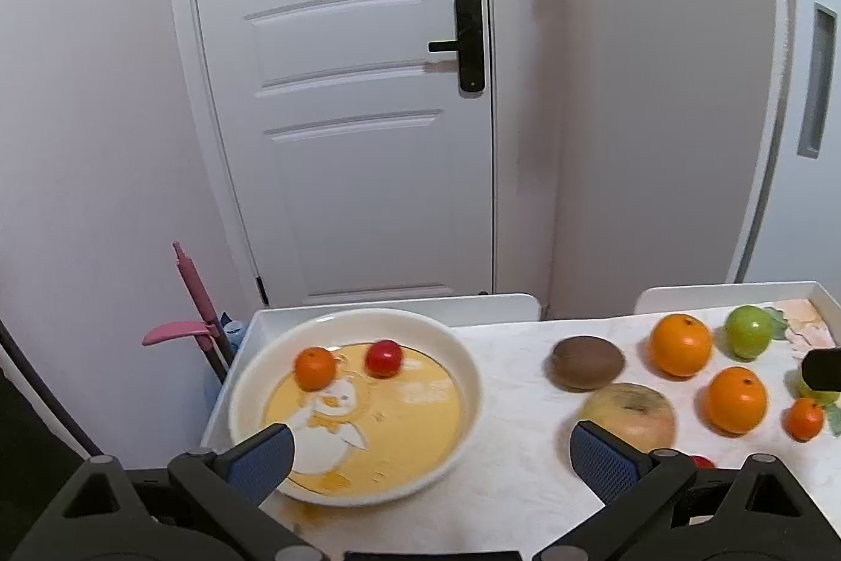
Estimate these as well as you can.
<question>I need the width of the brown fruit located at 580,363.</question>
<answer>4.5 cm or so.</answer>
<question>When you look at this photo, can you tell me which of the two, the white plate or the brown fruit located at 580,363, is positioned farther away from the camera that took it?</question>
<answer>That's the white plate.</answer>
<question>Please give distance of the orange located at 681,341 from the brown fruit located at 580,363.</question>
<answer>I'd say 9.5 cm.</answer>
